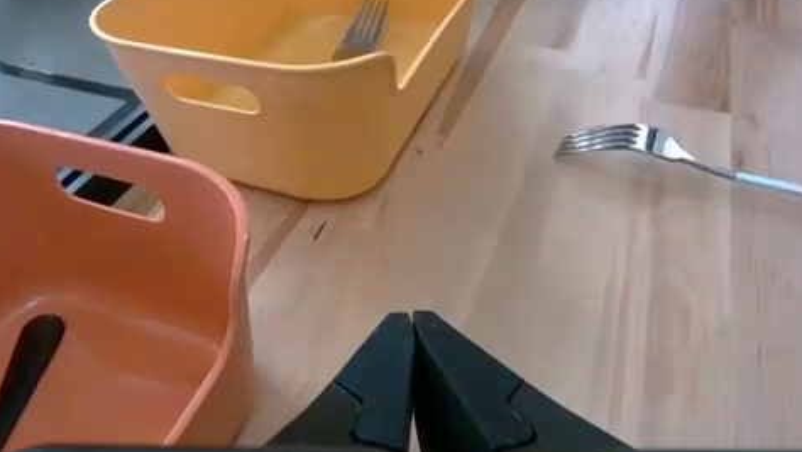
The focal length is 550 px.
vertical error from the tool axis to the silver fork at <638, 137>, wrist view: up by 0.014 m
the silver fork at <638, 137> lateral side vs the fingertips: right
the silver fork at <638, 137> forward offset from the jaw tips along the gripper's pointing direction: 0.166 m
